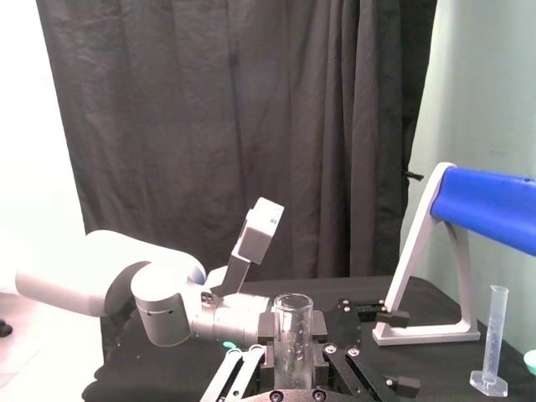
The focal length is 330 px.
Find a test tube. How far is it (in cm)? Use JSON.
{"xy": [291, 364], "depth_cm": 14.4}
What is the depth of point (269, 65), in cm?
109.8
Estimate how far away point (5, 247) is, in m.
0.38
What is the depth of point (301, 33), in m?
1.06
